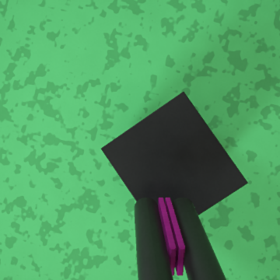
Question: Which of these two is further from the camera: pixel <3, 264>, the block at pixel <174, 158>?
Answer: Pixel <3, 264>

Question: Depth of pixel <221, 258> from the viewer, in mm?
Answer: 202 millimetres

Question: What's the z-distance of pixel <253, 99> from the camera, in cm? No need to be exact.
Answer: 20 centimetres

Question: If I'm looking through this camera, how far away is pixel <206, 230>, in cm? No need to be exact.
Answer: 20 centimetres

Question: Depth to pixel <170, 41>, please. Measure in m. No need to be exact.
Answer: 0.20 metres

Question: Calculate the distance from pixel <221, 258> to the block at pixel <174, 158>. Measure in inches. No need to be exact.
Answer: 4 inches

